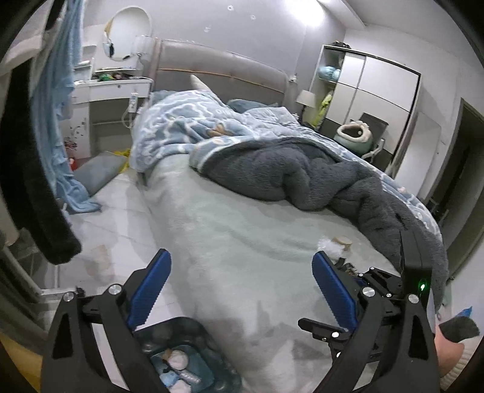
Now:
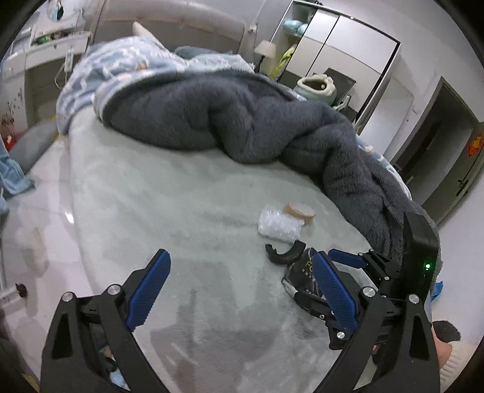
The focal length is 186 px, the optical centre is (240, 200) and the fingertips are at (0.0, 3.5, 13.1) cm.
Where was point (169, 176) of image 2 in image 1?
[260, 217]
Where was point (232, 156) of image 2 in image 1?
[296, 205]
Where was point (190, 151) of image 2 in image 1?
[269, 201]
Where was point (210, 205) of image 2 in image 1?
[287, 236]
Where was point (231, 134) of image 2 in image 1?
[296, 190]
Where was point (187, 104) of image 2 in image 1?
[270, 170]
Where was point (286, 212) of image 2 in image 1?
[333, 240]
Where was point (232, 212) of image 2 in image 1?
[300, 241]
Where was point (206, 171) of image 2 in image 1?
[282, 215]
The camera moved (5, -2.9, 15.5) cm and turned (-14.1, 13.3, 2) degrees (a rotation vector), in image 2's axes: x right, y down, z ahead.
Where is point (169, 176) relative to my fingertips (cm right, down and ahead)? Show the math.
In image 1: (260, 217)
Lens distortion: too large to triangulate
Depth ≈ 25.5 cm
Right of the camera ≈ -10.3 cm
Down from the camera ≈ -3.4 cm
Offset = (right, down, depth) − fingertips = (-10.3, -3.4, 25.5) − (0.0, 3.5, 13.1) = (-10.3, -6.9, 12.4) cm
Between the fingers? no
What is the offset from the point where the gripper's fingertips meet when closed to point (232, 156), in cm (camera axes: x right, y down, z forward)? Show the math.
In image 1: (296, 205)
Lens distortion: too large to triangulate
Depth ≈ 34.5 cm
Right of the camera = (x − centre x) × depth ÷ focal length = (232 − 240) × 34.5 ÷ 186 = -1.5 cm
Down from the camera = (y − centre y) × depth ÷ focal length = (156 − 200) × 34.5 ÷ 186 = -8.2 cm
Offset = (right, down, depth) − fingertips = (-1.5, -8.2, 34.5) − (0.0, 3.5, 13.1) = (-1.5, -11.7, 21.4) cm
Between the fingers? no
